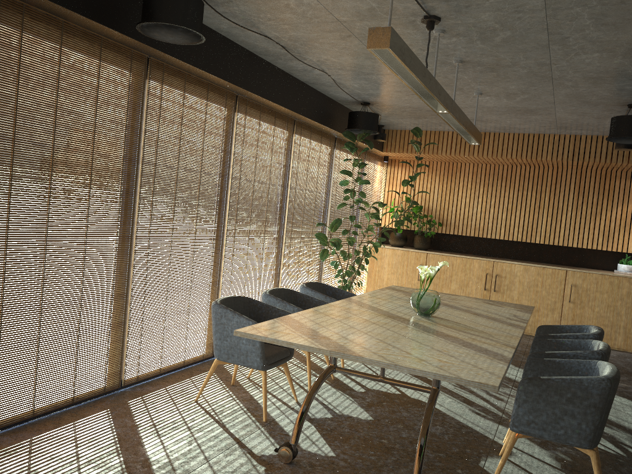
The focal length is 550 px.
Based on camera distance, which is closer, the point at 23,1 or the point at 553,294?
the point at 23,1

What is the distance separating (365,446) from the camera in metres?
4.37

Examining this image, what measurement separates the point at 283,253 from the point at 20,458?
4500mm

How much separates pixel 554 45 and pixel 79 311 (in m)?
4.68

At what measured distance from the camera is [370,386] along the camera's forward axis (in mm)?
5926

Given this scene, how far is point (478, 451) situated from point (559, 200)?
6.90 metres

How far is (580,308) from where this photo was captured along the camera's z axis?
30.9 feet

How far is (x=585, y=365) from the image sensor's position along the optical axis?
416 cm

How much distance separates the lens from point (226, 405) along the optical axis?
16.3 feet

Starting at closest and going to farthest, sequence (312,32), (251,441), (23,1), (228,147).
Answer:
1. (23,1)
2. (251,441)
3. (312,32)
4. (228,147)

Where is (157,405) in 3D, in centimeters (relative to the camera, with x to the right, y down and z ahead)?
(-139, 148, 480)

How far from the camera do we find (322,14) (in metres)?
4.64

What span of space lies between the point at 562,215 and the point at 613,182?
1.00 m

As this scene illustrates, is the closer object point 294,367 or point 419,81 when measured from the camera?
point 419,81

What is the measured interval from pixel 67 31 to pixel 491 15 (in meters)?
3.27

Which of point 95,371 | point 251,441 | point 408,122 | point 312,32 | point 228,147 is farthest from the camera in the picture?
point 408,122

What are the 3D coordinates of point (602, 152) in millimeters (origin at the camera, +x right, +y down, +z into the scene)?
(4607, -1357, 8815)

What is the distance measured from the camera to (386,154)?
1066 cm

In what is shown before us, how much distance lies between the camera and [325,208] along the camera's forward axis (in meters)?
9.00

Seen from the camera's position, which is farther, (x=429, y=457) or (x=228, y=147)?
(x=228, y=147)

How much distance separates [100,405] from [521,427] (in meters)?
3.39

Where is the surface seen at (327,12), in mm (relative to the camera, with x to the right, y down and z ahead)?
(95, -1878, 4569)

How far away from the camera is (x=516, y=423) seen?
3836 mm
